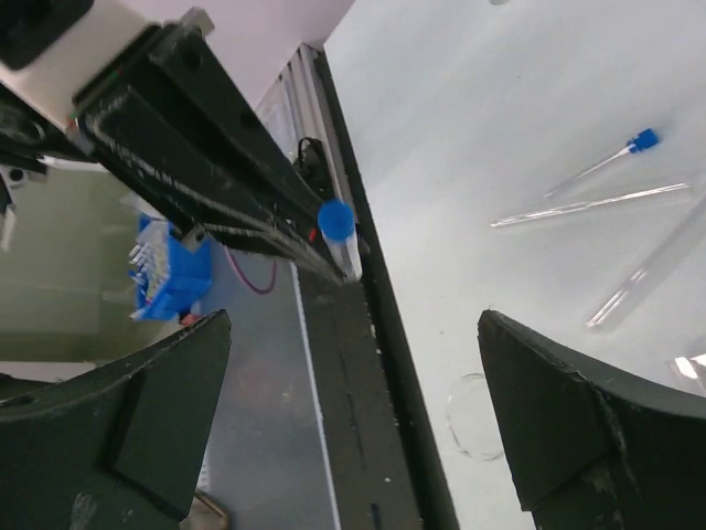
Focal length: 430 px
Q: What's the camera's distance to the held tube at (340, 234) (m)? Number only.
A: 0.159
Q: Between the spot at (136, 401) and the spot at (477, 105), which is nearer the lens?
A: spot at (136, 401)
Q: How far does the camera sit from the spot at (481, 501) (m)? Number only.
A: 0.357
